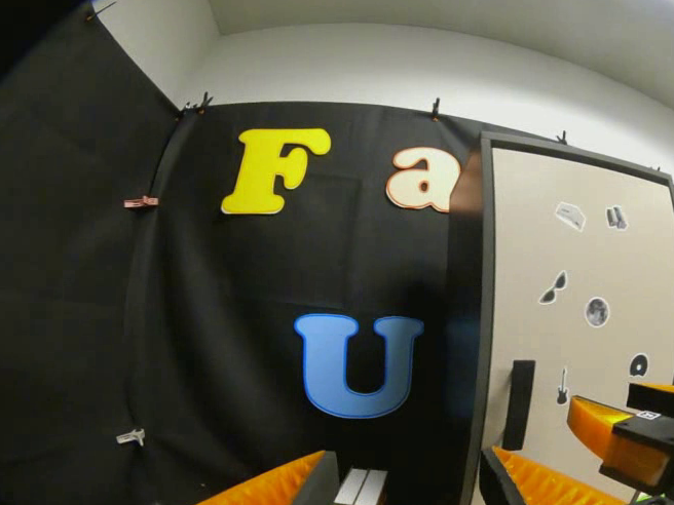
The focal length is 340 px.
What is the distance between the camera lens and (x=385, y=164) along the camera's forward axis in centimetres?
87.8

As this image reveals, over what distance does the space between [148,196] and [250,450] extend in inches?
31.29

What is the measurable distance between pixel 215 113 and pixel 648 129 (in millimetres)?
1733

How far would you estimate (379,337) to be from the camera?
0.78 m

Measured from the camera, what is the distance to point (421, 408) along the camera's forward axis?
29.04 inches

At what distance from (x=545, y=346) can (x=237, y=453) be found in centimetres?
79.5

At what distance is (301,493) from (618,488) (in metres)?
0.58

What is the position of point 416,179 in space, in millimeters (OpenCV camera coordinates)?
(210, -235, 869)

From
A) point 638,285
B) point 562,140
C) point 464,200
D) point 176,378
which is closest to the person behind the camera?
point 638,285

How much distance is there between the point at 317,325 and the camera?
773 millimetres

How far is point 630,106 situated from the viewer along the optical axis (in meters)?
0.93

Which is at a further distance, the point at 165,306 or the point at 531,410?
the point at 165,306

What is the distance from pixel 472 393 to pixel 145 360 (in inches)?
30.01

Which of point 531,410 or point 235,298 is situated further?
point 235,298

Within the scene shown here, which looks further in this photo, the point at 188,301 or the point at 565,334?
the point at 188,301

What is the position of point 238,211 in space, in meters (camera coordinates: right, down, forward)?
(-0.253, -0.122, 0.816)

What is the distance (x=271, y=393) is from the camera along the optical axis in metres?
0.73

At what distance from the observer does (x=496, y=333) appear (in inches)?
13.98

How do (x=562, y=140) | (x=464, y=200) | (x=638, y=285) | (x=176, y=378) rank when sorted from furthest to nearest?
1. (x=562, y=140)
2. (x=176, y=378)
3. (x=464, y=200)
4. (x=638, y=285)

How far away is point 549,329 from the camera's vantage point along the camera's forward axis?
0.34m

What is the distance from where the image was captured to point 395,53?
1.00 m

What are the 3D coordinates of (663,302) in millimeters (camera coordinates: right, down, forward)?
(472, 61, 299)

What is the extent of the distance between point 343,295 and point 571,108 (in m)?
1.20
